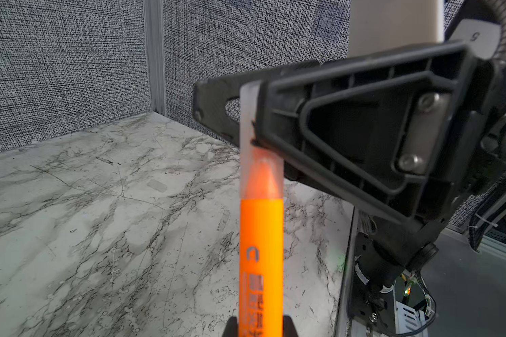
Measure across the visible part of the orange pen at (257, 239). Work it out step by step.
Real span ≈ 1.4 cm
Opposite edges: (240, 239), (283, 239)
Span in pixels = 283 − 240 = 43 px
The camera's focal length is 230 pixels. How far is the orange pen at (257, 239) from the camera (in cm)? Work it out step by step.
Distance from the camera = focal length × real span / span in pixels = 230 × 1.4 / 43 = 7.5 cm
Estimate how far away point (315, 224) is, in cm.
49.7
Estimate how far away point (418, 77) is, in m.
0.075
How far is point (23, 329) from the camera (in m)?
0.251
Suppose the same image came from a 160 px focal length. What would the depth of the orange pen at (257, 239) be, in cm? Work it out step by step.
Distance from the camera = focal length × real span / span in pixels = 160 × 1.4 / 43 = 5.2 cm
